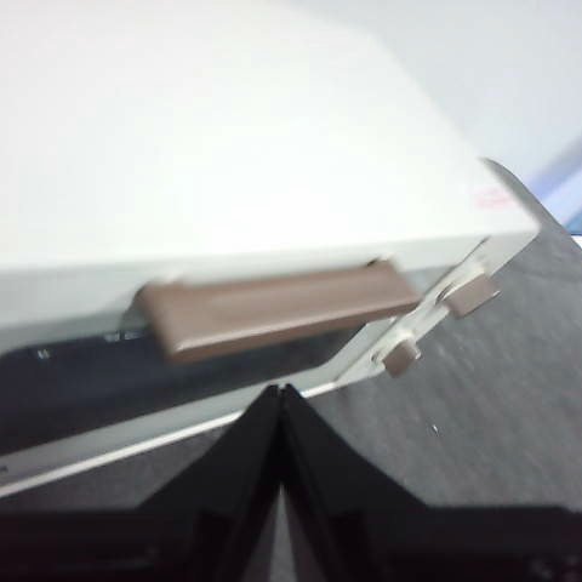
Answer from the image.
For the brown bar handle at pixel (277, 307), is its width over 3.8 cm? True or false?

false

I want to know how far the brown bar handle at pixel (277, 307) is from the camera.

The brown bar handle at pixel (277, 307) sits about 0.20 m away.

